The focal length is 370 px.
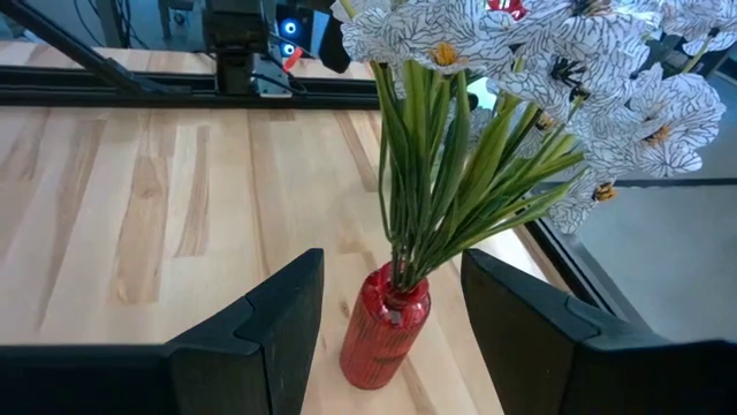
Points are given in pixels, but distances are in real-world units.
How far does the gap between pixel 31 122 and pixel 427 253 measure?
1.835 feet

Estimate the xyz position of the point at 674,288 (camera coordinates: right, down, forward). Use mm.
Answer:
(1383, 382, 1658)

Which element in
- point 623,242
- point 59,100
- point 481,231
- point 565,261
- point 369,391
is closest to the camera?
point 481,231

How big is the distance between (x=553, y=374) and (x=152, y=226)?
427mm

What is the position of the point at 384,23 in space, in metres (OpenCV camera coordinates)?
(0.006, -0.060, 0.124)

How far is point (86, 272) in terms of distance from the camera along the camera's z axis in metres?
0.35

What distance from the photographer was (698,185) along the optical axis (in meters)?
2.34

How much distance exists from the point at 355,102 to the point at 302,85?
0.300ft

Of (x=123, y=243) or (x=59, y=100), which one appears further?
(x=59, y=100)

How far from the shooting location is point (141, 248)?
38.0cm

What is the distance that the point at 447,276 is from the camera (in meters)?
0.43

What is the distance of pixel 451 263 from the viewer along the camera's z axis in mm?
443

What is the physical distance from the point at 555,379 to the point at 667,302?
2.02 metres

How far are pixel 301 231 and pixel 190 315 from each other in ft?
0.48

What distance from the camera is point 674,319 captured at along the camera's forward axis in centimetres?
152.9

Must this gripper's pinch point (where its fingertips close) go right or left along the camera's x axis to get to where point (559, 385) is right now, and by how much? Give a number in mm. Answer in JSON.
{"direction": "right", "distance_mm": 23}

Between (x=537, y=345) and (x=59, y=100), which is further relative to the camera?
(x=59, y=100)

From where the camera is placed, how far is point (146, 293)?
347 mm

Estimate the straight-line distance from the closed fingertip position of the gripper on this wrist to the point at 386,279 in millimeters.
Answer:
151

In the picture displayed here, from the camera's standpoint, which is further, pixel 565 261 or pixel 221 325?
pixel 565 261

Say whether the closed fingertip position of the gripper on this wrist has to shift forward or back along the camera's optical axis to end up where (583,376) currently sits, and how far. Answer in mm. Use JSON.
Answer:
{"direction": "back", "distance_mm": 50}

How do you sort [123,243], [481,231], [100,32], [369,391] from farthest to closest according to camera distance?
[100,32], [123,243], [369,391], [481,231]

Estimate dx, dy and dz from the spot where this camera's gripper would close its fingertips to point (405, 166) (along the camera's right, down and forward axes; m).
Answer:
(0.008, -0.036, 0.070)

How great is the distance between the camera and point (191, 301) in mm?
350

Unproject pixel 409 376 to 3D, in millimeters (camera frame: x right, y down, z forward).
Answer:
(39, 156, 338)

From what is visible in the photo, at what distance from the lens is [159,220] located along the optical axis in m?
0.41
